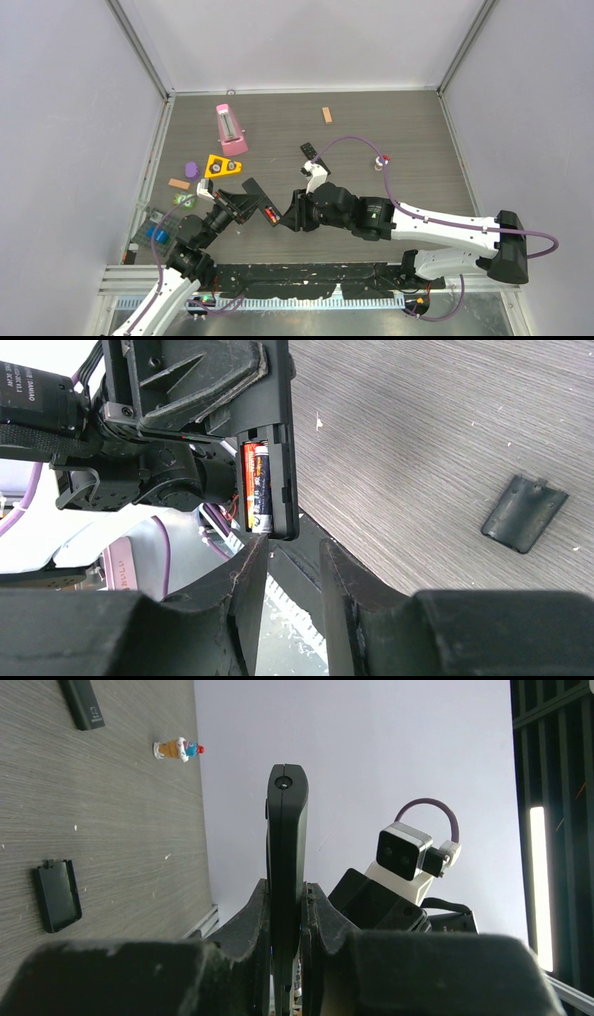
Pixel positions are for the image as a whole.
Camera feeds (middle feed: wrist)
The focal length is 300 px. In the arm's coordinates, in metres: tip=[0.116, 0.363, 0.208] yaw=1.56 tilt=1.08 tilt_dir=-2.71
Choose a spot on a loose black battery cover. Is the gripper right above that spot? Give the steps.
Loose black battery cover: pixel (524, 512)
Spot straight below the gripper: (292, 543)
Error right in the image: about 0.088 m
Error up in the image: about 0.018 m
Image right, in the arm's axes = (cos(yaw), sin(yaw)) = (cos(1.56), sin(1.56)) = (0.011, 1.000)
Image up, in the arm's axes = (-sin(yaw), cos(yaw)) = (-1.000, 0.011)
Move = error right * image right + error up * image up = 0.088 * (0.011, 1.000) + 0.018 * (-1.000, 0.011) = (-0.017, 0.088) m
New position = tip + move = (0.116, 0.363) + (-0.017, 0.088) = (0.099, 0.451) m
Length of the move = sqrt((-0.017)^2 + 0.088^2) = 0.090 m
Lined up (within 0.02 m)? 0.090 >= 0.02, so no
